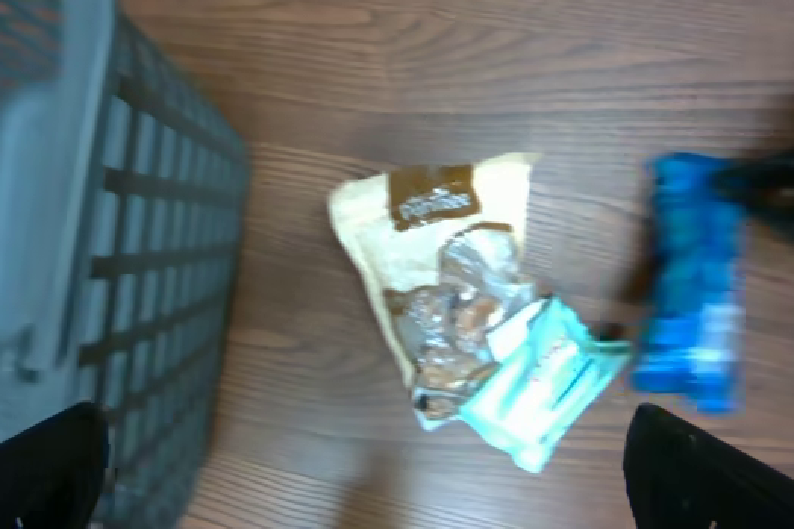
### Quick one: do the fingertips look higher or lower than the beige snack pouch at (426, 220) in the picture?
lower

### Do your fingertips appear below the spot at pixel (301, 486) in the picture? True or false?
false

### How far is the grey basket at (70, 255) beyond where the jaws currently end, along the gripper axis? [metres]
approximately 0.065 metres

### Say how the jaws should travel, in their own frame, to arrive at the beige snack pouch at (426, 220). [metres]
right by 0.050 metres / down by 0.066 metres / forward by 0.275 metres

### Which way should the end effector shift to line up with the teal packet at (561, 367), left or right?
right

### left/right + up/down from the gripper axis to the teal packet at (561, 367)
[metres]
right by 0.152 metres / down by 0.165 metres

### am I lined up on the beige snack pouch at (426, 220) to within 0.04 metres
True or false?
false

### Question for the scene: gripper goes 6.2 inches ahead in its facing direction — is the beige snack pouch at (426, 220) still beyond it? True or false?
true

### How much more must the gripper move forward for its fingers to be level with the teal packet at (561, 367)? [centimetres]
approximately 22.6 centimetres

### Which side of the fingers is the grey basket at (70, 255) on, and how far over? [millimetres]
left by 89 millimetres

